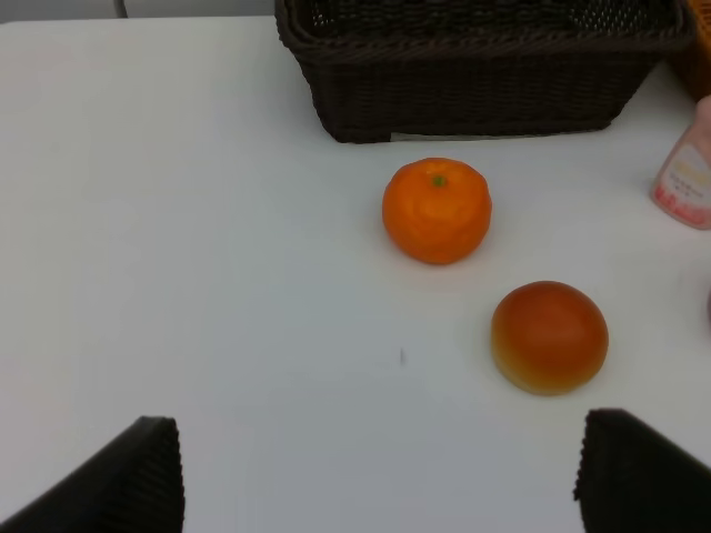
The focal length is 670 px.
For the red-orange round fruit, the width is 0.061m.
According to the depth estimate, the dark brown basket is 0.457m from the camera.
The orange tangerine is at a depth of 0.411m.
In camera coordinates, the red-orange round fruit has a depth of 0.355m.
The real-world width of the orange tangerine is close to 0.068m.
